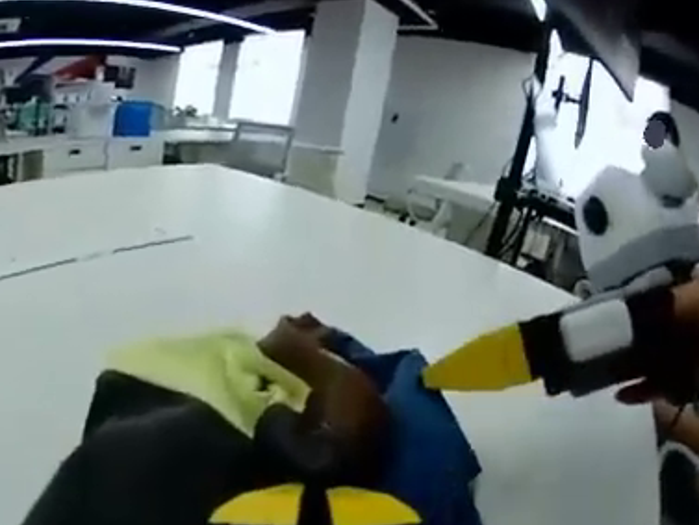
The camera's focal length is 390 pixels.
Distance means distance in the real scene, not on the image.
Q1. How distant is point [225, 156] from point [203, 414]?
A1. It comes to 2905 millimetres.

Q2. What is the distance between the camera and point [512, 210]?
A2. About 882 millimetres from the camera.

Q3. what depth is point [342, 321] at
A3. Roughly 349 millimetres.

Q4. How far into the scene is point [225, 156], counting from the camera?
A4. Looks like 2782 millimetres.

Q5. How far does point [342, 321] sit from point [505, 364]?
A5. Best guess: 202 millimetres.

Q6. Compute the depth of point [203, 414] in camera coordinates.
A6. About 146 millimetres from the camera.

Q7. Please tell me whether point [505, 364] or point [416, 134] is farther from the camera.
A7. Point [416, 134], it's more distant.

